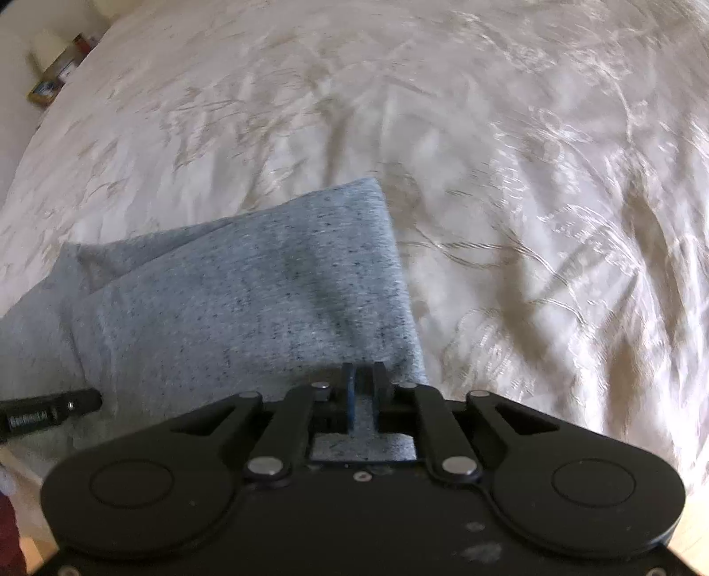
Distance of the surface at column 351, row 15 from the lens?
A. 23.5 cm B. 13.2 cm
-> A.
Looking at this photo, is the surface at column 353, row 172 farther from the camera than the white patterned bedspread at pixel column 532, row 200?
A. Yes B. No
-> A.
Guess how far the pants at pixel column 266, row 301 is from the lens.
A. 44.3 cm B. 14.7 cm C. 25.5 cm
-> B.
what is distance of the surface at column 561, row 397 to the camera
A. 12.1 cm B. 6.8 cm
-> A.
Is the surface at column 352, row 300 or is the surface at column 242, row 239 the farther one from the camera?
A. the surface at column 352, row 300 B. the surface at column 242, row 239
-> B.
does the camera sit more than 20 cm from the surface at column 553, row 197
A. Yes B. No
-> B.
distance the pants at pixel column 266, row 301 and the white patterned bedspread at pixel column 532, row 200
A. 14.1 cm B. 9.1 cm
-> A.
